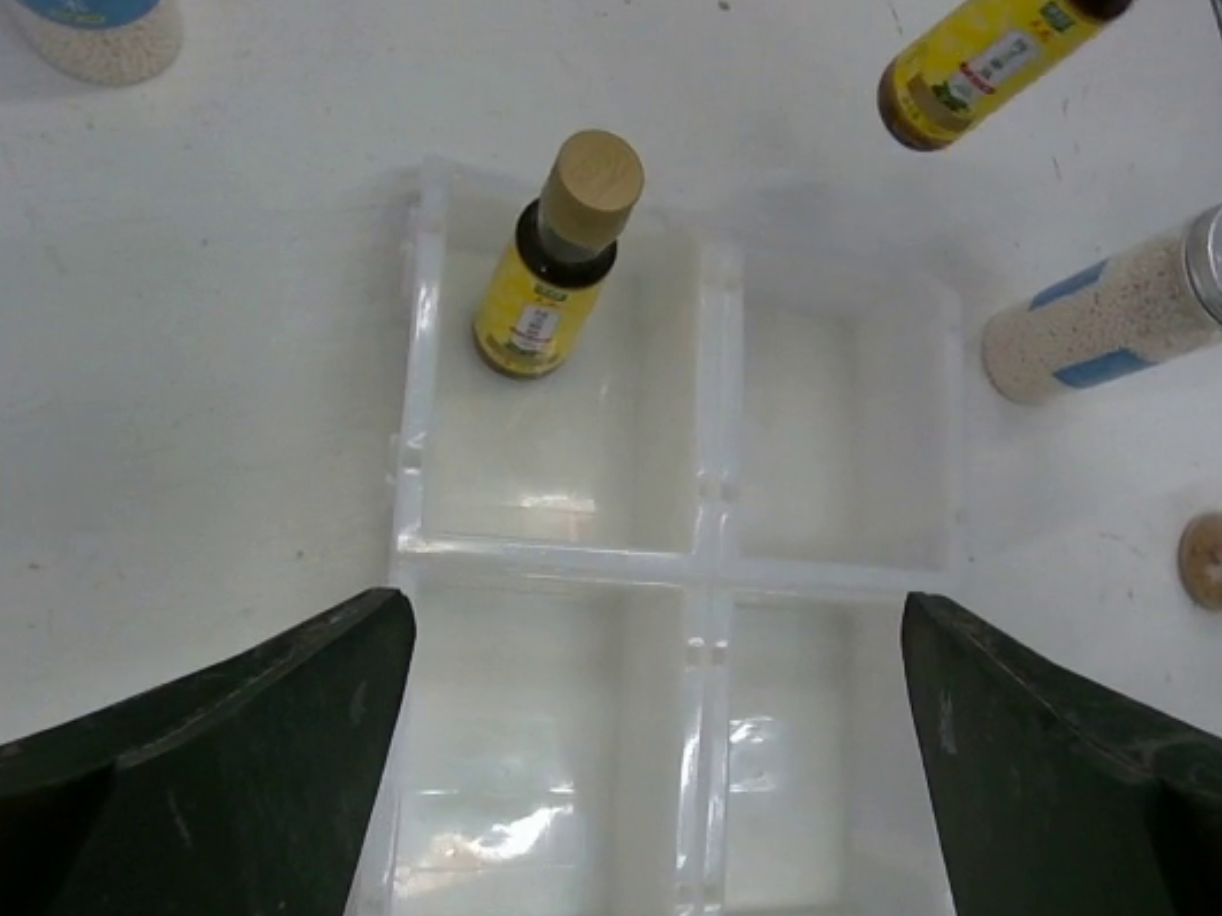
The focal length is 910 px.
- need width of the yellow cap at x=592, y=189
- Around 27 millimetres.
- How far off is the yellow-capped beige bottle at x=555, y=263 from whoever took this picture?
- Around 314 millimetres.
- How far do you reckon the yellow cap at x=592, y=189 is from the yellow-capped beige bottle at x=555, y=263?
- Around 43 millimetres.
